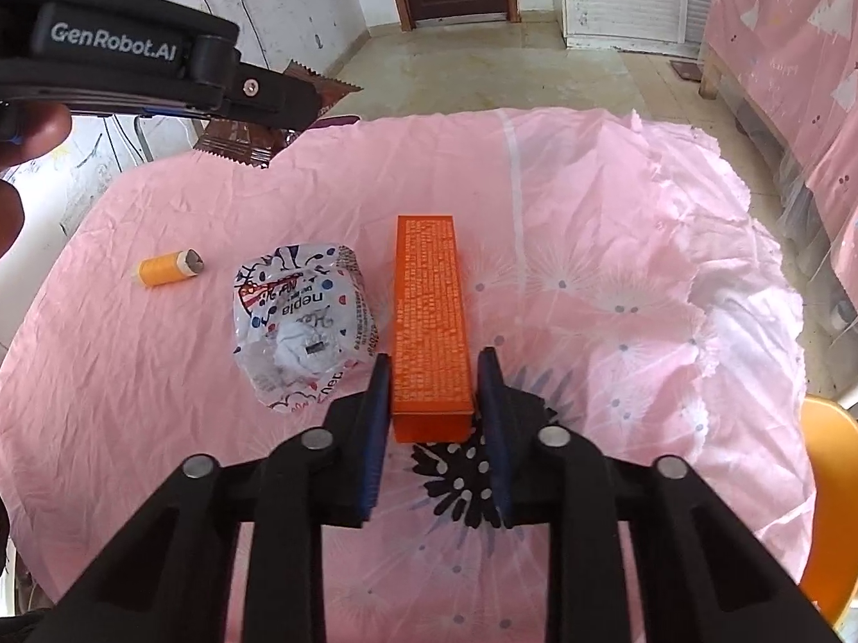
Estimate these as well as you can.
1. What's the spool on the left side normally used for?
It holds thread for sewing.
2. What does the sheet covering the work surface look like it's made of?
thin fabric or plastic sheeting
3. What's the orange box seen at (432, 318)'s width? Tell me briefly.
Best guess: 0.9 inches.
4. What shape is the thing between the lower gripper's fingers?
It's a long, narrow rectangular box.
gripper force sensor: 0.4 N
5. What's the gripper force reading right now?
0.4 N
